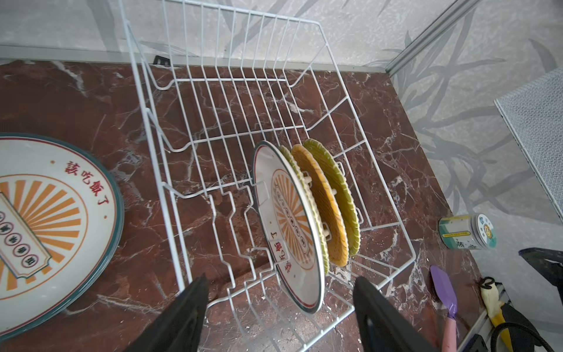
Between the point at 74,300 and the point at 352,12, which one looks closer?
the point at 74,300

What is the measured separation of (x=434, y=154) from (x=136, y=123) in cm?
84.5

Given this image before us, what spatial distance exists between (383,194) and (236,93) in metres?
0.420

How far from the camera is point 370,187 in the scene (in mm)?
493

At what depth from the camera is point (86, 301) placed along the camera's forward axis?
9.38 inches

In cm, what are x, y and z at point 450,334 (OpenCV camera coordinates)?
(36.4, 31.9, 42.4)

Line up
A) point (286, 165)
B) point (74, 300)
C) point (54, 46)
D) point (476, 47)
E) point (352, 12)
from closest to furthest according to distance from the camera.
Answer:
point (286, 165) → point (74, 300) → point (54, 46) → point (352, 12) → point (476, 47)

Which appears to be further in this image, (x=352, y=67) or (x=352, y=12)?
(x=352, y=67)

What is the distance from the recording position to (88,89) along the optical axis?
303 mm

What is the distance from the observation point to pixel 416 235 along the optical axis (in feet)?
1.673

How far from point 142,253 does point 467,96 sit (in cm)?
86.8

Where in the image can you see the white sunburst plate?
(289,225)

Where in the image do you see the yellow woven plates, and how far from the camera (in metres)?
(328, 207), 0.228 metres

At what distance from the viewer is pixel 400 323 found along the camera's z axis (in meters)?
0.065

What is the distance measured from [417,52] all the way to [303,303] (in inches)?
31.48

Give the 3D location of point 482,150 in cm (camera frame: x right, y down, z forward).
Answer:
(59.3, -6.9, 57.9)

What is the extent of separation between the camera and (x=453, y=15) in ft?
1.838

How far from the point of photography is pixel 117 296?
250 mm

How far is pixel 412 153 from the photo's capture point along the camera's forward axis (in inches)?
24.06
